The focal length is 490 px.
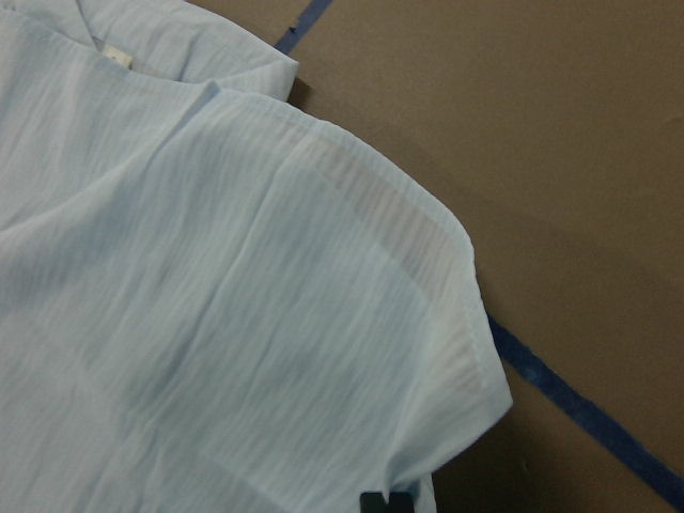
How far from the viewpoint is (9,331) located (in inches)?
10.07

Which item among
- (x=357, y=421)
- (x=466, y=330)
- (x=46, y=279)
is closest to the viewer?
(x=466, y=330)

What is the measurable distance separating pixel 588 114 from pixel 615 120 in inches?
0.40

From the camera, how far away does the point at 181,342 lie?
0.223 meters

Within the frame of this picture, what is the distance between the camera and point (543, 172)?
7.85 inches

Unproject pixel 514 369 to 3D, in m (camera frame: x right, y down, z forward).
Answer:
(0.065, 0.043, 0.186)

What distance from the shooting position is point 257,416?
0.208 meters

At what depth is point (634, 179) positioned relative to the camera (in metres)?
0.188

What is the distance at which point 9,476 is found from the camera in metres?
0.239

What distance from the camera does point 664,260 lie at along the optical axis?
0.180m

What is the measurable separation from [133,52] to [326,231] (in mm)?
167

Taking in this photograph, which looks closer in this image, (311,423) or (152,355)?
(311,423)

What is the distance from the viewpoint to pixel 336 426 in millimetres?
196

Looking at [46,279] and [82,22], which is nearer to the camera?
[46,279]

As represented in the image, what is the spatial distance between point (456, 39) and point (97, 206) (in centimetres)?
19.0

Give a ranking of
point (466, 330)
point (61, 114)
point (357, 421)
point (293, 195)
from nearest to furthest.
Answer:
point (466, 330), point (357, 421), point (293, 195), point (61, 114)

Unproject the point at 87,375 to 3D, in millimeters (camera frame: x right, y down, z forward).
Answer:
(-123, 58, 236)

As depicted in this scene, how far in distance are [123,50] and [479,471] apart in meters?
0.282

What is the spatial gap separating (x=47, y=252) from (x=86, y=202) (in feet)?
0.108

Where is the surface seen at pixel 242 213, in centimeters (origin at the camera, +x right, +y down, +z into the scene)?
(-4.6, -1.9, 22.3)

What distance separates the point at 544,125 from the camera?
0.203 metres

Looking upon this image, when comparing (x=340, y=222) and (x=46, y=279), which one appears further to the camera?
(x=46, y=279)

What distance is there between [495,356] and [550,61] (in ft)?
0.424
